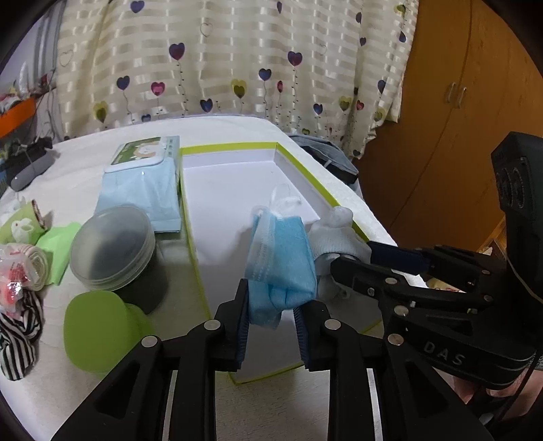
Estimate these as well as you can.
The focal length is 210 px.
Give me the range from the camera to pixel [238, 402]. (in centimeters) 10.4
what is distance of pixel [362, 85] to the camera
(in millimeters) 676
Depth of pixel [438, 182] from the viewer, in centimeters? 63.2
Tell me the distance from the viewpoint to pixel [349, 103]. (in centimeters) 77.3
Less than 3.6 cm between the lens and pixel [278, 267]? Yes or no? No.
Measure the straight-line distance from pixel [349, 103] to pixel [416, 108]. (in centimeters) 31.2
